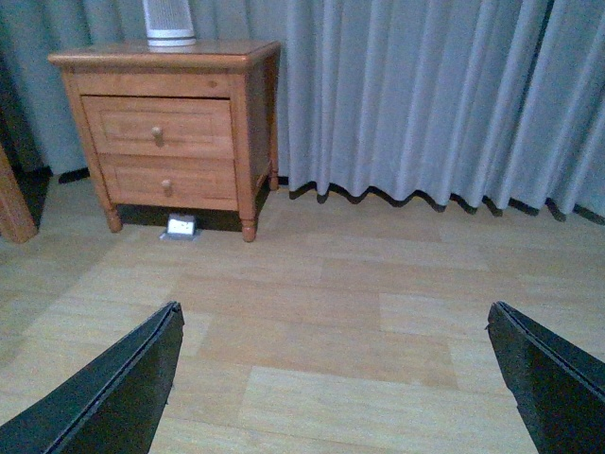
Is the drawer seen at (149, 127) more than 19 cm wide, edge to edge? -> no
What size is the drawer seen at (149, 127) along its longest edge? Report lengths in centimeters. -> 35.2 cm
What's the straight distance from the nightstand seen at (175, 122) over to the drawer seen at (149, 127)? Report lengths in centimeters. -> 6.7 cm
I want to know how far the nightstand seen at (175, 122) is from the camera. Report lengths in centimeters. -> 88.9 cm
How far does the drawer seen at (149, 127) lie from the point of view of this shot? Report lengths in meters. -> 0.901 m
